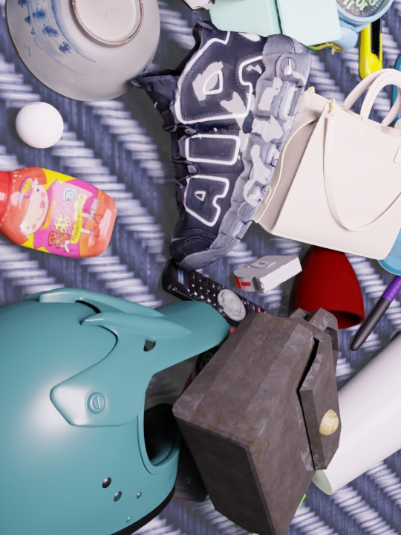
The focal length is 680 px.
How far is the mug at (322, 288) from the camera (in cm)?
80.1
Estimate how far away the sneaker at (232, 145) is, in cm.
65.8
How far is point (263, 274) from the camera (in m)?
0.736
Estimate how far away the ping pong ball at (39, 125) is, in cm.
60.4
